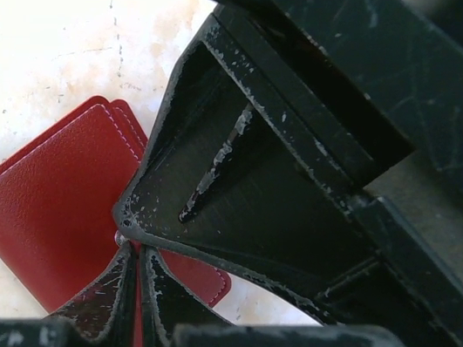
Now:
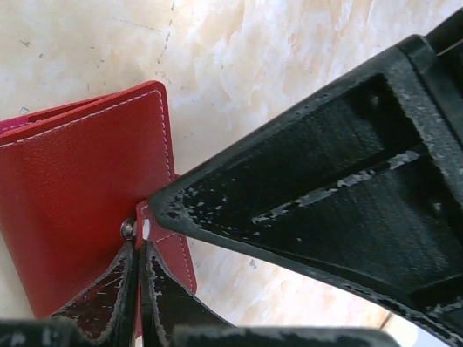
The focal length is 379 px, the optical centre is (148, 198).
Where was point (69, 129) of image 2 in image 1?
[23, 165]
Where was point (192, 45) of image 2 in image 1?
[150, 47]
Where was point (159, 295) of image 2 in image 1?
on the gripper
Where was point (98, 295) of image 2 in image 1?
on the gripper
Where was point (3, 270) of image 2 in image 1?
[34, 302]
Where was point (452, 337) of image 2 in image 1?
moved
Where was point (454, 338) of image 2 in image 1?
moved
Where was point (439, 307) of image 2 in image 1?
moved
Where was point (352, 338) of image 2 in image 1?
on the gripper
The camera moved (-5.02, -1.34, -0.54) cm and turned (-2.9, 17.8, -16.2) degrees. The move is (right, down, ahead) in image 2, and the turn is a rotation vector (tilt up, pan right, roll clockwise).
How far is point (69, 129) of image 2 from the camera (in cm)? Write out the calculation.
Match in image 1: (23, 165)
Lens distortion: small
With the camera's turn undone = (23, 165) rotated by (2.9, -17.8, 16.2) degrees = (-107, 80)
Disparity in x = -107 - 69 = -176 px
Pixels from centre = -107 - 148 = -255 px
Depth = (focal length * move right - pixels from centre * move ahead) / disparity = (379 * (-5.02) - (-255) * (-0.54)) / (-176) = (-1902.58 - 137.7) / (-176) = -2040.28 / (-176) = 11.6 cm
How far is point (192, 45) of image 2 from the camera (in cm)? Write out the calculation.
Match in image 1: (150, 47)
Lens distortion: small
With the camera's turn undone = (150, 47) rotated by (2.9, -17.8, 16.2) degrees = (77, 9)
Disparity in x = 77 - 192 = -115 px
Pixels from centre = 77 - 148 = -71 px
Depth = (focal length * move right - pixels from centre * move ahead) / disparity = (379 * (-5.02) - (-71) * (-0.54)) / (-115) = (-1902.58 - 38.34) / (-115) = -1940.92 / (-115) = 16.9 cm
